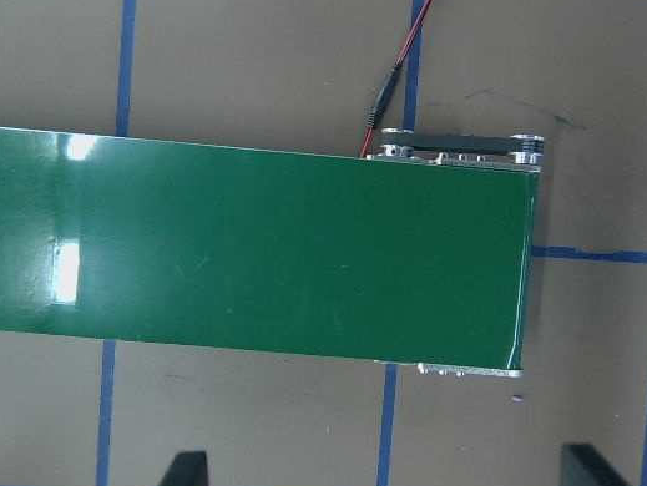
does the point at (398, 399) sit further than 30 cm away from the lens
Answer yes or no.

yes

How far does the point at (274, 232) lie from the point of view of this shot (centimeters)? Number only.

43.2

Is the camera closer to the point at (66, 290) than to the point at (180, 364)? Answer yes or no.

yes

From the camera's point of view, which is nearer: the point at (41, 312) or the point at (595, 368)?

point at (41, 312)

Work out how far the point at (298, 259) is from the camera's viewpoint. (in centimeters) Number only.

43.3

